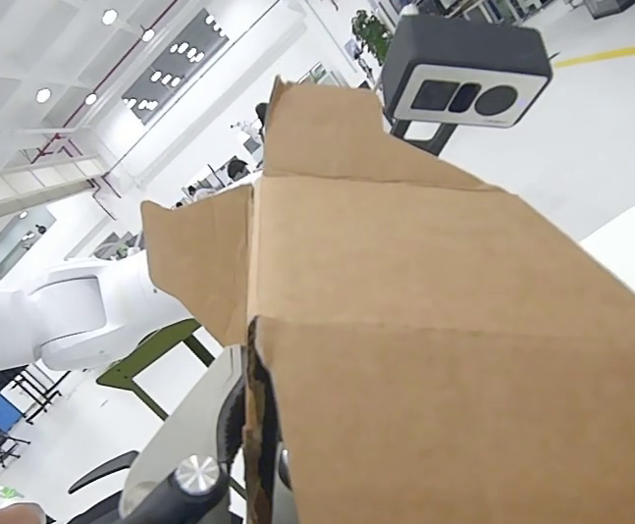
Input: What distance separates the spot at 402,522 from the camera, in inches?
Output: 2.4 in
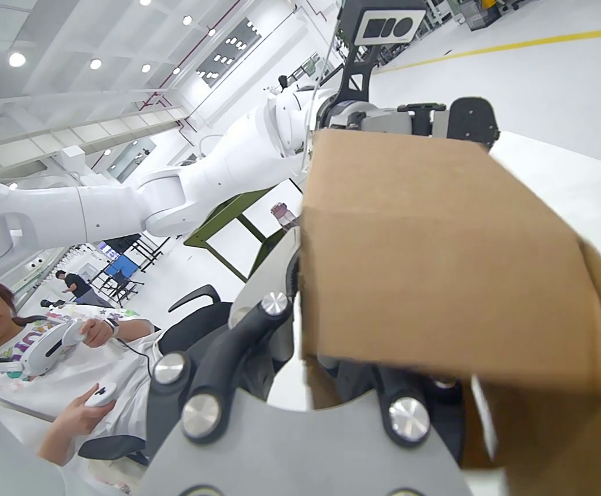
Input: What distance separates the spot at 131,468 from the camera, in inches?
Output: 32.7 in
